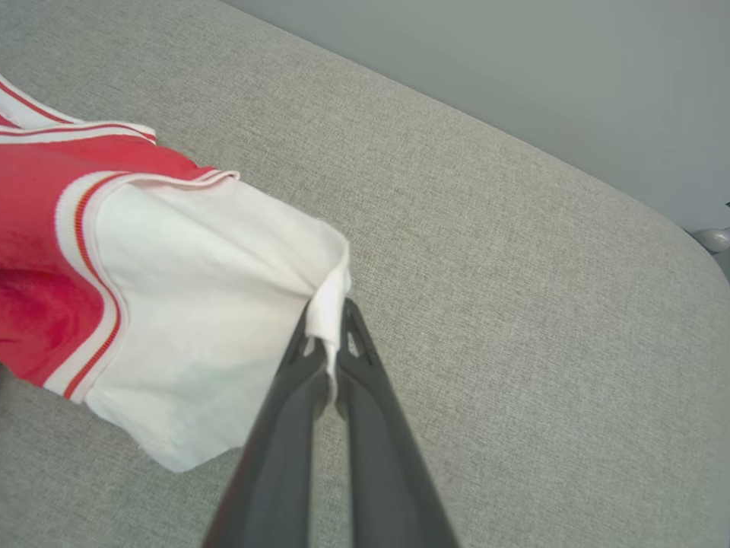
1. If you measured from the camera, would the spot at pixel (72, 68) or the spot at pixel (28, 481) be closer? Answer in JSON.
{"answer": "spot at pixel (28, 481)"}
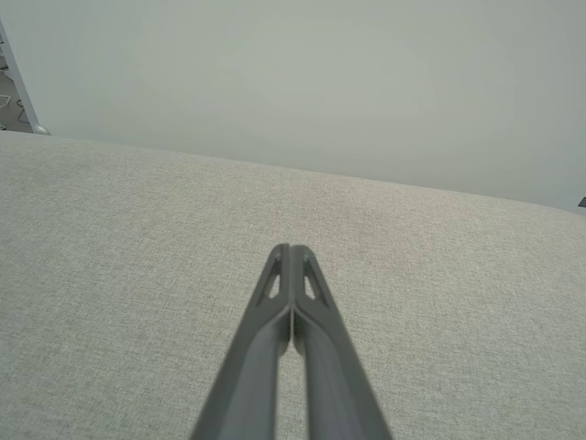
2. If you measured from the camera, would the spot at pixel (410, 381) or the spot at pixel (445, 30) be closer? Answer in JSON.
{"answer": "spot at pixel (410, 381)"}
